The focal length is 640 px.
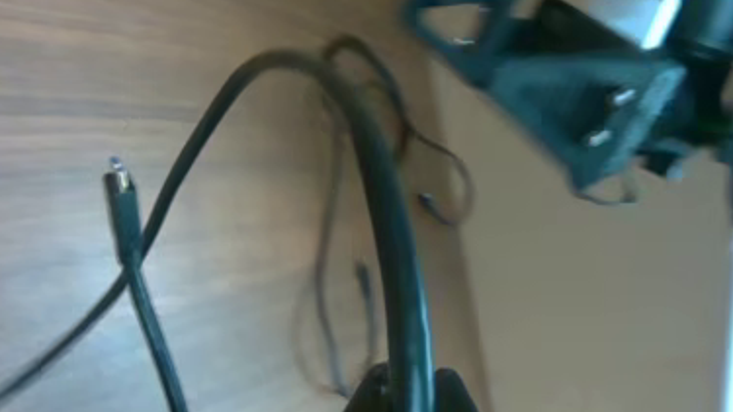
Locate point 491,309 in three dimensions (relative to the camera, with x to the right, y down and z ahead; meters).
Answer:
(0.206, 0.169, 1.035)

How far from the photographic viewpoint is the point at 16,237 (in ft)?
1.35

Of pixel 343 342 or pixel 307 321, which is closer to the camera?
pixel 307 321

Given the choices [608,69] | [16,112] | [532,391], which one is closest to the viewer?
[608,69]

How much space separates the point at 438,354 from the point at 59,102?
0.62m

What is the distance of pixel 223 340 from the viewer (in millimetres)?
553

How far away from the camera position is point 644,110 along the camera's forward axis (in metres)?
0.28

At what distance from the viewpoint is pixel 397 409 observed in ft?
0.26

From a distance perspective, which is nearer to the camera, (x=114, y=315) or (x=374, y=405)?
(x=374, y=405)

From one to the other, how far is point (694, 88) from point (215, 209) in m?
0.39

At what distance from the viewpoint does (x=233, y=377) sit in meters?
0.56

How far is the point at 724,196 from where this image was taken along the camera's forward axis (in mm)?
853

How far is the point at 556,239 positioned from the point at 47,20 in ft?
2.48

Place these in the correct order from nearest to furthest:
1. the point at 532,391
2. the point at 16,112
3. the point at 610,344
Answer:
the point at 16,112 < the point at 610,344 < the point at 532,391

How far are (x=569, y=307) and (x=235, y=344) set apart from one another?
59.5cm

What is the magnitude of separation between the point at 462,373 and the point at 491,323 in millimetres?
116

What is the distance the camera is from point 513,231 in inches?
39.49

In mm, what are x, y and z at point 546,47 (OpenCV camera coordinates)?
(102, -89, 346)

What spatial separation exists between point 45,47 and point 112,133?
73mm

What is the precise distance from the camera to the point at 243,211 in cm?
59.4

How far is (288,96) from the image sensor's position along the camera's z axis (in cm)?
67.4

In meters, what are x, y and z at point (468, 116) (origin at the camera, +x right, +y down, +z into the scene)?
(0.166, -0.146, 1.015)
